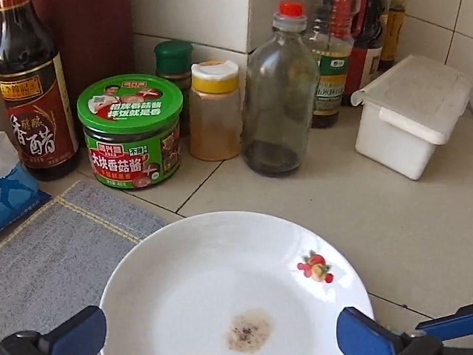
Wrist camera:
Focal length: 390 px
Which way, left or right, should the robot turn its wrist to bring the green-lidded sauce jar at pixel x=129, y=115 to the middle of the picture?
left
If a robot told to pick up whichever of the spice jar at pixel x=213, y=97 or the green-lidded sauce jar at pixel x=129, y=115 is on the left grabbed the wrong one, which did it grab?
the spice jar
